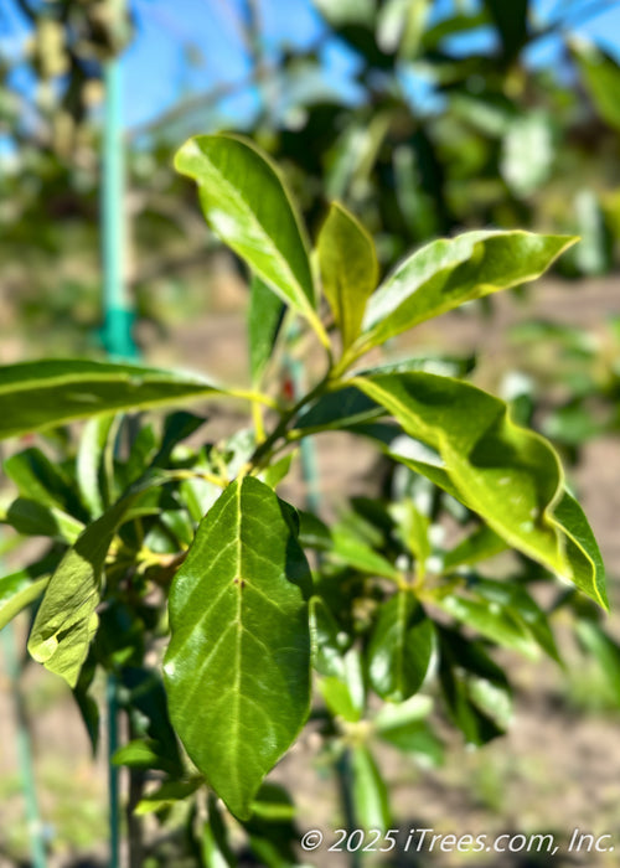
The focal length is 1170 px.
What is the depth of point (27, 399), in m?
0.368
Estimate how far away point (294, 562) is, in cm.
42.0
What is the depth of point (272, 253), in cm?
47.6
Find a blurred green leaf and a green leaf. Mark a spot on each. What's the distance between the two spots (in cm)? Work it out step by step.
Blurred green leaf: pixel (495, 470), depth ~ 39.0 cm
Green leaf: pixel (241, 641), depth ~ 40.9 cm
Gap in the image plane ~ 10.5 cm
Depth gap = 40.9 - 39.0 = 1.9 cm
Total distance = sqrt(gap in the image plane**2 + depth gap**2) = sqrt(10.5**2 + 1.9**2) = 10.7 cm
